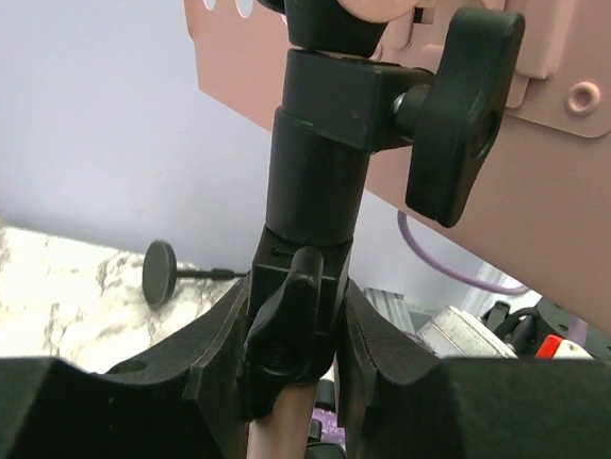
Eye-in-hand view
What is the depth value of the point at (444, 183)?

~3.2 inches

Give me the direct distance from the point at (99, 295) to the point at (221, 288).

~8.2 inches

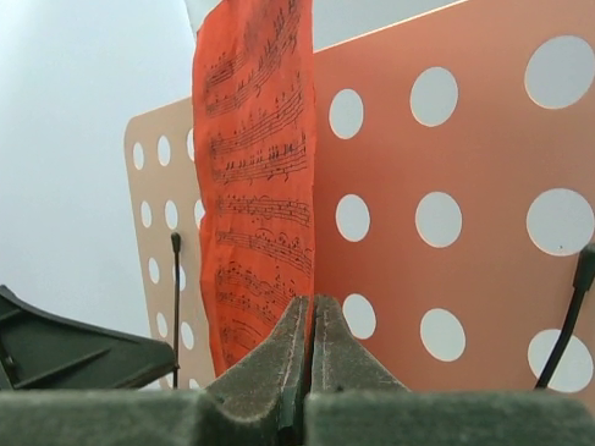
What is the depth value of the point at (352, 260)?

~8.1 inches

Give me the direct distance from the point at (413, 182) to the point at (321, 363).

~4.0 inches

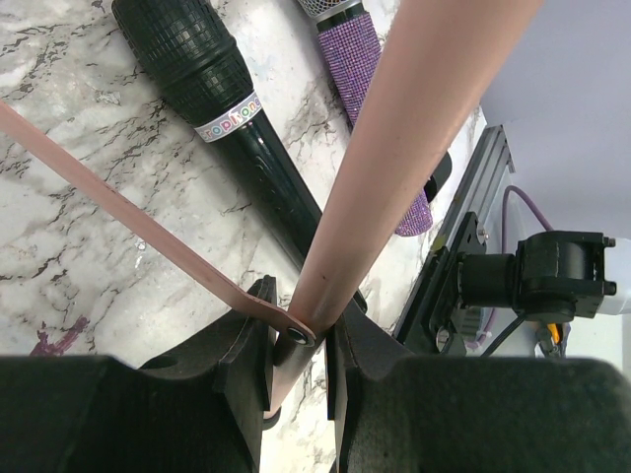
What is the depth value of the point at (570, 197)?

~25.7 inches

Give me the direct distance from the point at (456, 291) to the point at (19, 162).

~16.3 inches

